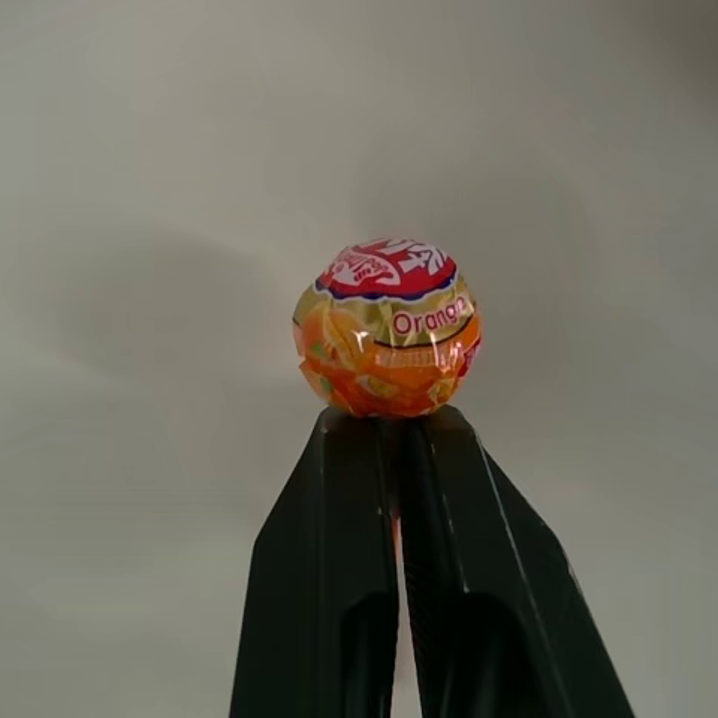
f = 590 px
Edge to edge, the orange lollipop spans 27 mm.
